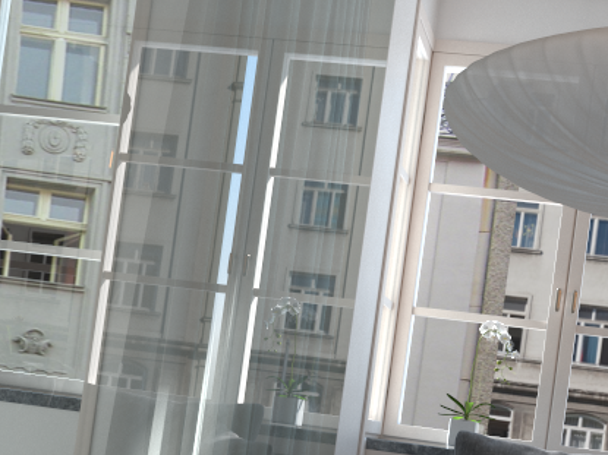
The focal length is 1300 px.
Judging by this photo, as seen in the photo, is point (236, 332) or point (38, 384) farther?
point (236, 332)

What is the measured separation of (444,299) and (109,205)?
201ft

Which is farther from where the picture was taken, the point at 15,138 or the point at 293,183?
the point at 293,183

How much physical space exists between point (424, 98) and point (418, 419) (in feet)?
190

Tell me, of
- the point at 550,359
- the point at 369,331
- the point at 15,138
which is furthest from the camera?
the point at 550,359

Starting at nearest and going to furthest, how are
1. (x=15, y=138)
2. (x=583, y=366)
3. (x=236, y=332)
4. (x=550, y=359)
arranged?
(x=15, y=138), (x=236, y=332), (x=550, y=359), (x=583, y=366)

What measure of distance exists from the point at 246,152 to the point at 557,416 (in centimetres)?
265

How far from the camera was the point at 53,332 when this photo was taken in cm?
210

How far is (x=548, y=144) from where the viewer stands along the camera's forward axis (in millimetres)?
2815

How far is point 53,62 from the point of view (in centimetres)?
203

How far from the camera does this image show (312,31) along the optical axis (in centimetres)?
359

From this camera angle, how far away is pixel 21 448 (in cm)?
201

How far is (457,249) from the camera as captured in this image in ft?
208

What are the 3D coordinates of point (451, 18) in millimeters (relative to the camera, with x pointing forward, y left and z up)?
(5663, -633, 881)

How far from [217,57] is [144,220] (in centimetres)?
50

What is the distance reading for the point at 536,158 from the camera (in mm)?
2921

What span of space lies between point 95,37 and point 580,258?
3.53 meters

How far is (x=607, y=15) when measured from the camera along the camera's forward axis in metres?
5.52

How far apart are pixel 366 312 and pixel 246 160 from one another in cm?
182

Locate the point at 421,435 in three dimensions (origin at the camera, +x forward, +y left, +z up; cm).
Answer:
(536, -49, -87)

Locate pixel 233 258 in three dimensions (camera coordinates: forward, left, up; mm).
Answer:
(3056, 164, -74)

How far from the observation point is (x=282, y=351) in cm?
359

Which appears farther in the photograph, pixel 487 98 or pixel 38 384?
pixel 487 98
